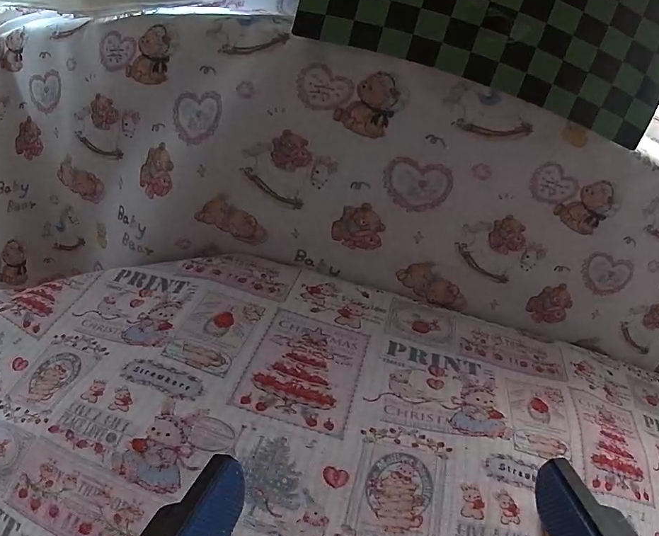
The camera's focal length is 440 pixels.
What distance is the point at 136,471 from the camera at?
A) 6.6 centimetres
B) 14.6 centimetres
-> B
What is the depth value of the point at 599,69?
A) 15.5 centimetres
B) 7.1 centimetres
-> A
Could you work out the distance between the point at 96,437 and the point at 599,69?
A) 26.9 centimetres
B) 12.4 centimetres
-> A
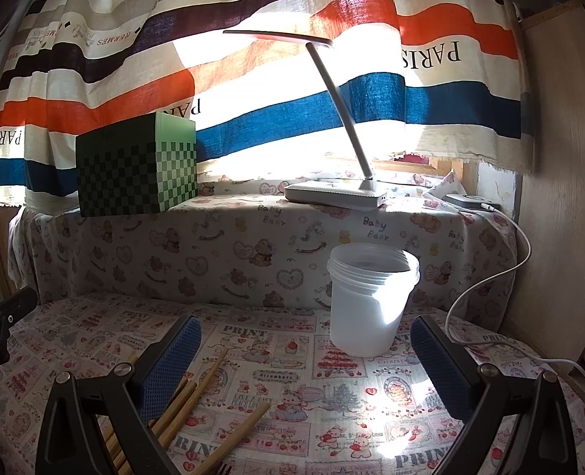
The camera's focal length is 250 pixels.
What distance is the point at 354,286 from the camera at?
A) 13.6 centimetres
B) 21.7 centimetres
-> B
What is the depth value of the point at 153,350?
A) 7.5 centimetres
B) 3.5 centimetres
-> A
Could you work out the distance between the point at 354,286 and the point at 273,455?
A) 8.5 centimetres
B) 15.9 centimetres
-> B
